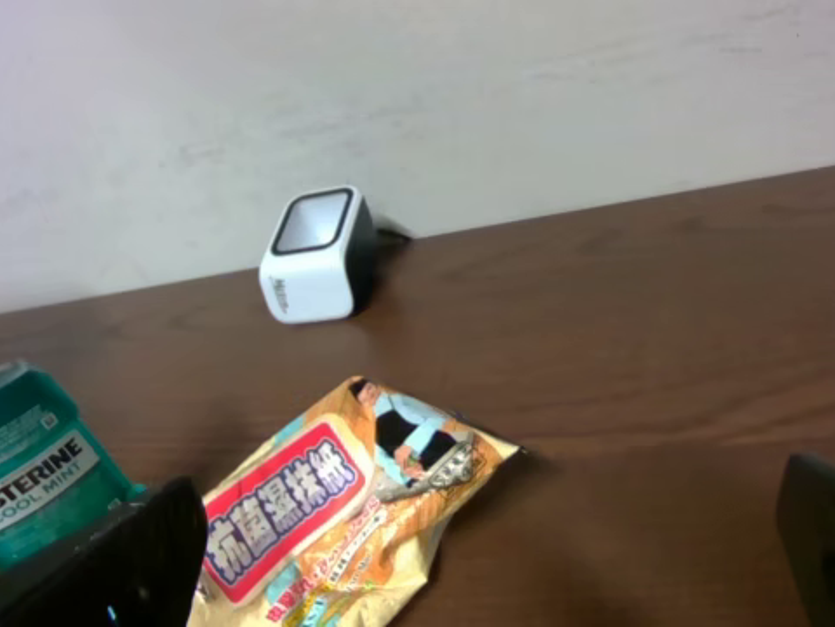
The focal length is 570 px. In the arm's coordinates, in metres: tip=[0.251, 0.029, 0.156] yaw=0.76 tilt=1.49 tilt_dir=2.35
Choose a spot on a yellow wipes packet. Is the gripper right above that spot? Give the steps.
Yellow wipes packet: at (336, 505)
Spot straight below the gripper: below the image
Error right in the image ≈ -0.096 m
Error up in the image ≈ 0.119 m
Image right, in the arm's axes = (cos(yaw), sin(yaw)) = (cos(0.76), sin(0.76)) = (0.725, 0.689)
Image up, in the arm's axes = (-sin(yaw), cos(yaw)) = (-0.689, 0.725)
Move = error right * image right + error up * image up = -0.096 * (0.725, 0.689) + 0.119 * (-0.689, 0.725) = (-0.152, 0.020) m
Target = tip + move = (0.251, 0.029) + (-0.152, 0.020) = (0.099, 0.049) m
Length of the move = sqrt((-0.152)^2 + 0.020^2) = 0.153 m
Lined up (within 0.02 m)? 0.153 >= 0.02, so no
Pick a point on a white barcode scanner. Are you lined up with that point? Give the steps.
White barcode scanner: at (313, 256)
Spot straight below the gripper: below the image
Error right in the image ≈ -0.172 m
Error up in the image ≈ 0.390 m
Image right, in the arm's axes = (cos(yaw), sin(yaw)) = (cos(0.76), sin(0.76)) = (0.725, 0.689)
Image up, in the arm's axes = (-sin(yaw), cos(yaw)) = (-0.689, 0.725)
Move = error right * image right + error up * image up = -0.172 * (0.725, 0.689) + 0.390 * (-0.689, 0.725) = (-0.393, 0.164) m
Target = tip + move = (0.251, 0.029) + (-0.393, 0.164) = (-0.142, 0.193) m
Length of the move = sqrt((-0.393)^2 + 0.164^2) = 0.426 m
Lined up (within 0.02 m)? 0.426 >= 0.02, so no
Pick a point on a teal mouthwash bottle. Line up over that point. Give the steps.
Teal mouthwash bottle: at (14, 479)
Spot straight below the gripper: below the image
Error right in the image ≈ -0.239 m
Error up in the image ≈ 0.123 m
Image right, in the arm's axes = (cos(yaw), sin(yaw)) = (cos(0.76), sin(0.76)) = (0.725, 0.689)
Image up, in the arm's axes = (-sin(yaw), cos(yaw)) = (-0.689, 0.725)
Move = error right * image right + error up * image up = -0.239 * (0.725, 0.689) + 0.123 * (-0.689, 0.725) = (-0.258, -0.075) m
Target = tip + move = (0.251, 0.029) + (-0.258, -0.075) = (-0.007, -0.046) m
Length of the move = sqrt((-0.258)^2 + (-0.075)^2) = 0.269 m
Lined up already (within 0.02 m)? 0.269 >= 0.02, so no
